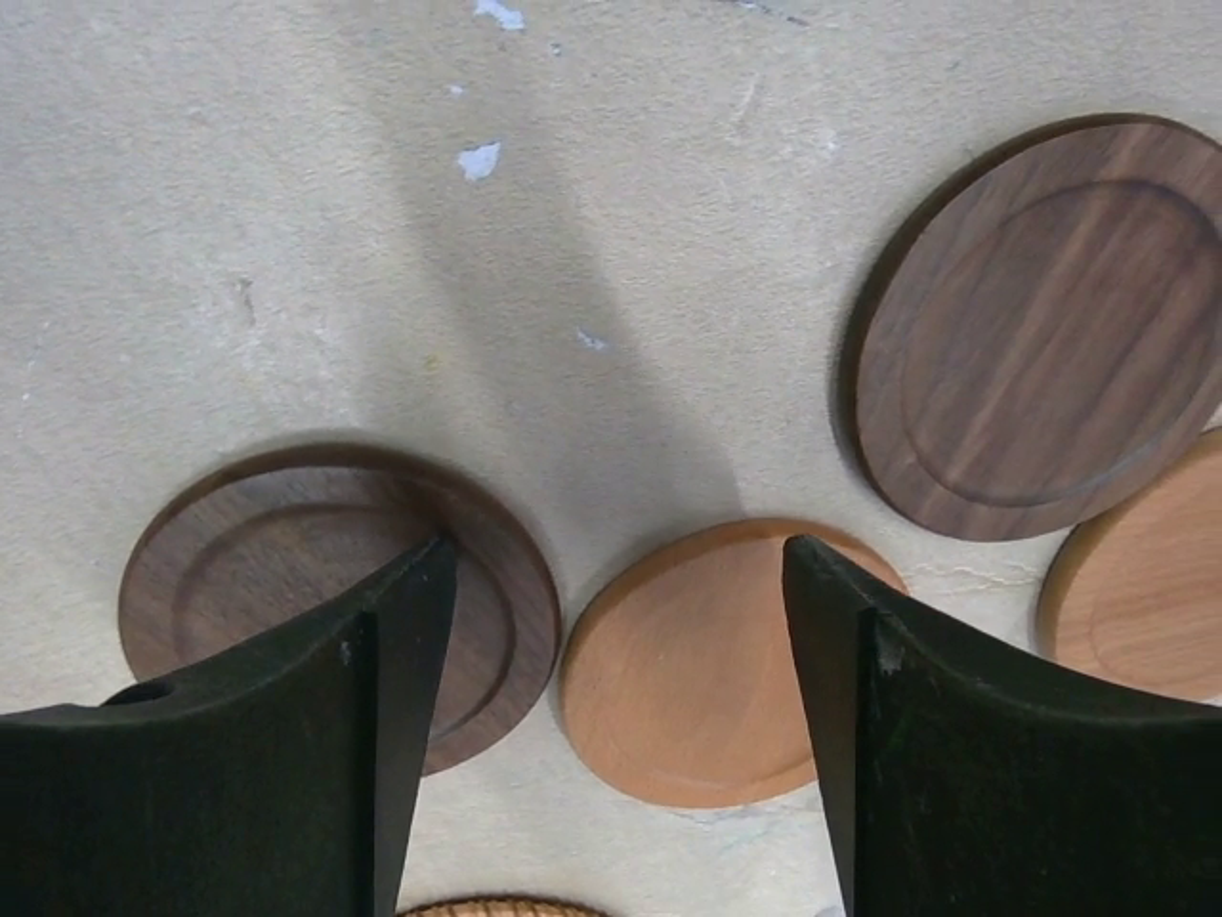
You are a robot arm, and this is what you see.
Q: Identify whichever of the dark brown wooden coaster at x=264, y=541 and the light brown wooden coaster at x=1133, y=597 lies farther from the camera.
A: the light brown wooden coaster
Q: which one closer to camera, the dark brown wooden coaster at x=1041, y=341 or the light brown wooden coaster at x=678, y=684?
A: the dark brown wooden coaster
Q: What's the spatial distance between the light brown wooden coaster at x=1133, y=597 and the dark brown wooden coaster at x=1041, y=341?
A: approx. 0.084 m
